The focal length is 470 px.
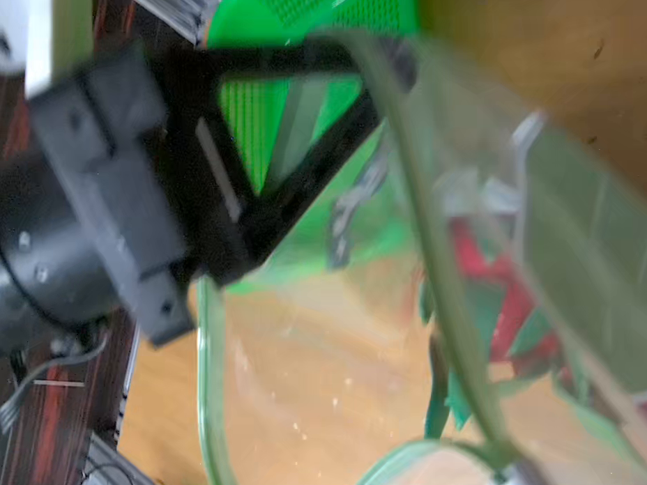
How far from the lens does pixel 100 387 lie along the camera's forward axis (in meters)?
0.776

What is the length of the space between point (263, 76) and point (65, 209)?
0.067 m

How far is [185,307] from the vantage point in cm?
11.4

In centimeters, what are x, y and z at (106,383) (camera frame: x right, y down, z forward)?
(-40.1, 24.3, 78.4)

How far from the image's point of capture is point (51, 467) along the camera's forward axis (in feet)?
2.327

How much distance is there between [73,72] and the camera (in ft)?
0.326

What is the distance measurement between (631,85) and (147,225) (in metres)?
0.418

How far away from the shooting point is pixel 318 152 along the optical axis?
0.501ft

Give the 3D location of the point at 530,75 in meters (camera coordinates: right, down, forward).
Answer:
(0.166, -0.128, 0.465)

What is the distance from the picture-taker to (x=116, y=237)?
0.105m

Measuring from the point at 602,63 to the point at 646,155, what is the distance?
0.080 metres

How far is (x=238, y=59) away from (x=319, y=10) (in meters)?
0.535

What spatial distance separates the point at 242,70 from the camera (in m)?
0.136

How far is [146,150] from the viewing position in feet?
0.349

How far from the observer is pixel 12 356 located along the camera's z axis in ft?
0.442

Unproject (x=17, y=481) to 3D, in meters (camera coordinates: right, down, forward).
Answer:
(-0.513, 0.376, 0.664)
